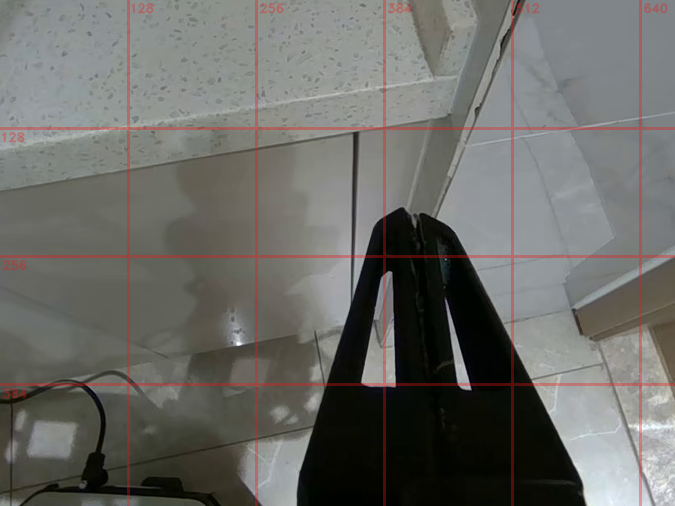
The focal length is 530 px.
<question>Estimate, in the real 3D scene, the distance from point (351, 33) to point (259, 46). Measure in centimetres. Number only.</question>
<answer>5.2</answer>
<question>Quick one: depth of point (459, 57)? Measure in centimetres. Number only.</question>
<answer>27.5</answer>
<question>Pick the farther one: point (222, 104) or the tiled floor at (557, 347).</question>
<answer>tiled floor at (557, 347)</answer>
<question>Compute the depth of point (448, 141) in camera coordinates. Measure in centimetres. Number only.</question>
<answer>33.8</answer>
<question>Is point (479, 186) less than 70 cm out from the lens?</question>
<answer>Yes</answer>
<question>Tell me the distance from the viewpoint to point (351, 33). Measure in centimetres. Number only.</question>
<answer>30.0</answer>
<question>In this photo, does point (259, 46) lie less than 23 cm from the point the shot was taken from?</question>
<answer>No</answer>
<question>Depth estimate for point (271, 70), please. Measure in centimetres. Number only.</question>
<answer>29.2</answer>
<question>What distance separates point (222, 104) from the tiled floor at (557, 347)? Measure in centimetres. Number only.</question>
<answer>89.6</answer>
